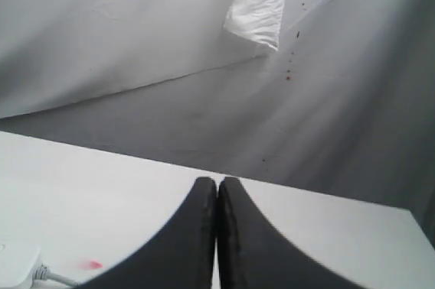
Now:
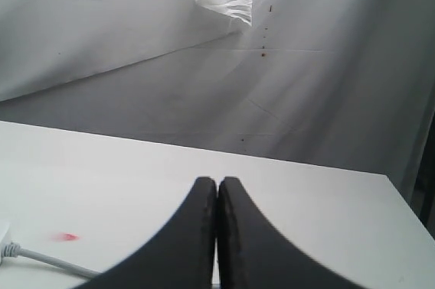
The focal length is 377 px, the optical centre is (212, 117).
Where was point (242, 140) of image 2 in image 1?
[262, 161]
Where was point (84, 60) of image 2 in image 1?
[113, 76]
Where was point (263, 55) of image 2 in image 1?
[287, 78]
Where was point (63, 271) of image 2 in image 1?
out of view
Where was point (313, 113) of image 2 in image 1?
[335, 139]
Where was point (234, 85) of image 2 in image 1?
[257, 107]
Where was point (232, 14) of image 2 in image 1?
[259, 40]
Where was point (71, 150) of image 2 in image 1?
[98, 170]
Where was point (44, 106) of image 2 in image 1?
[72, 118]
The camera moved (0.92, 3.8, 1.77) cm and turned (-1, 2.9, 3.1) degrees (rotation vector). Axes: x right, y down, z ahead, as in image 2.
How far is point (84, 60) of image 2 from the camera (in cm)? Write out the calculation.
In image 1: (113, 76)
Lens distortion: small
Corrected for the turn = (113, 76) rotated by (1, -2.9, -3.1) degrees = (90, 75)
Disparity in y = 75 - 60 = 15 px
Pixels from centre = 75 - 117 = -42 px
Depth = (focal length * move down - pixels from centre * move ahead) / disparity = (377 * 3.8 - (-42) * 1.77) / 15 = (1432.6 - (-74.34)) / 15 = 1506.94 / 15 = 100.5 cm
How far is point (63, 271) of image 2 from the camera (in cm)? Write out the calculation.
In image 1: out of view, so can't triangulate
Depth by eye ~ 40.4 cm
